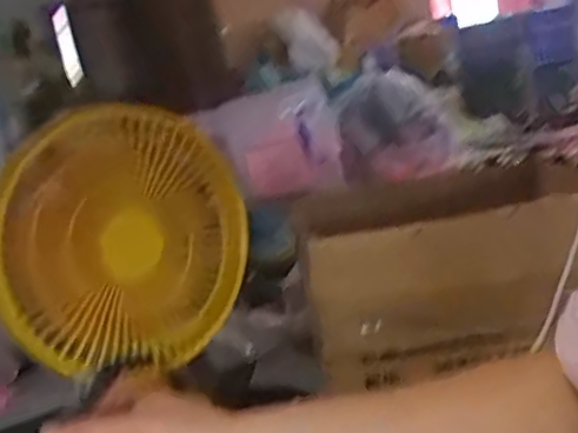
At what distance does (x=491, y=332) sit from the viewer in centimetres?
63.4

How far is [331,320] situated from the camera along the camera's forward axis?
2.042ft

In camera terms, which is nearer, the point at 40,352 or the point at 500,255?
the point at 40,352

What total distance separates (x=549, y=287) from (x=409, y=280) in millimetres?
126

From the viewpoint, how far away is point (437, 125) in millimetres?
2089

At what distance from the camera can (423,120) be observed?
6.881 ft

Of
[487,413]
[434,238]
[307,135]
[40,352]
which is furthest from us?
[307,135]

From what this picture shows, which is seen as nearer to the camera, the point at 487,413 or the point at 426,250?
the point at 487,413

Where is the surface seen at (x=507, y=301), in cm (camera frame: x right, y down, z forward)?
(19.6, 7.6, 62.9)

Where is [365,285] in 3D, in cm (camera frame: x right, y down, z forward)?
(6.7, 6.0, 61.7)

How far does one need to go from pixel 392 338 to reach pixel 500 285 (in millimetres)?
107

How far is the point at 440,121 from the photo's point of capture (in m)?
2.112

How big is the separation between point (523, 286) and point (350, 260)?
0.517 ft

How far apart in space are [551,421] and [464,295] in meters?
0.244

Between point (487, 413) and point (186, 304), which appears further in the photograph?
point (186, 304)

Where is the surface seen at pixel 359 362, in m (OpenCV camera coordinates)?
(0.063, 0.131, 0.635)

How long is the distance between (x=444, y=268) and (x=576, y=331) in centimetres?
28.2

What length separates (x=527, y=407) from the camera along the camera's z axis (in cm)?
39.0

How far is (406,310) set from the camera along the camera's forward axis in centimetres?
62.8

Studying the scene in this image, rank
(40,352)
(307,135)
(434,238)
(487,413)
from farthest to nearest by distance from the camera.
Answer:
1. (307,135)
2. (434,238)
3. (40,352)
4. (487,413)

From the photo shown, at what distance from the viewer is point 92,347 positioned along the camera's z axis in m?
0.541

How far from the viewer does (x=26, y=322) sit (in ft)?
1.731

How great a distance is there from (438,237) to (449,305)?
0.065 metres
